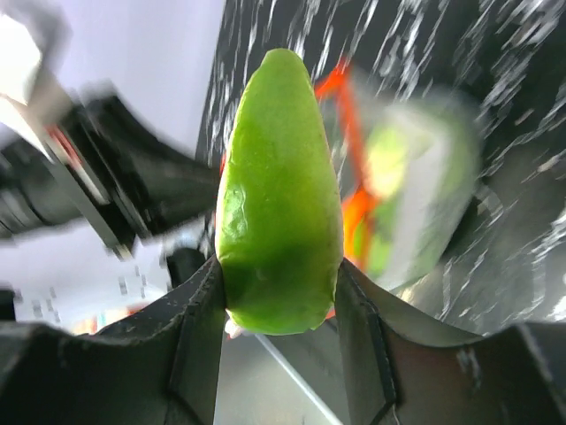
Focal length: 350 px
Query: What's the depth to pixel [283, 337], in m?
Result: Around 0.573 m
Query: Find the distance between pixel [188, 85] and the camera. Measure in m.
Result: Around 0.748 m
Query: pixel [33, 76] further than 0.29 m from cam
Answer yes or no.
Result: No
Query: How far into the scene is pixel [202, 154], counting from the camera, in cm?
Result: Around 73.8 cm
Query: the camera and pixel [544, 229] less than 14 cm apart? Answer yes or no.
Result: No
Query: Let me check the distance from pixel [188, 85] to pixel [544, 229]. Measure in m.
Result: Around 0.691 m
